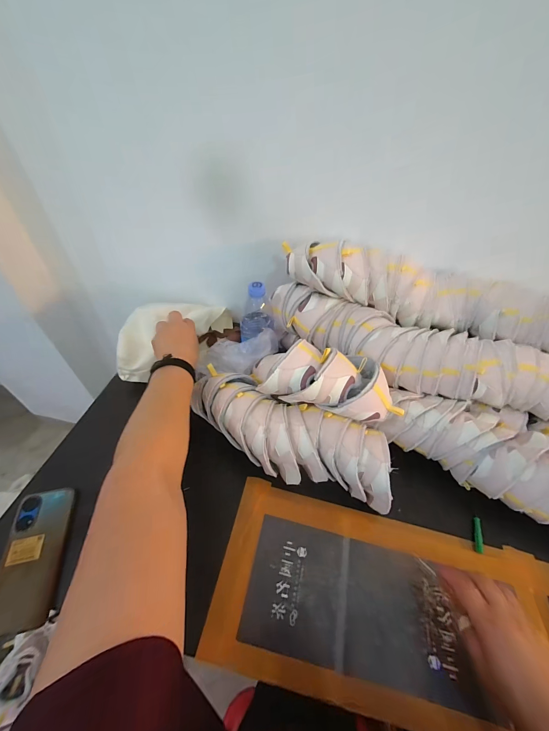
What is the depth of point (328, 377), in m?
0.400
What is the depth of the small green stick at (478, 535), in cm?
42.7
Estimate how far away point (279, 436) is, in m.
0.421
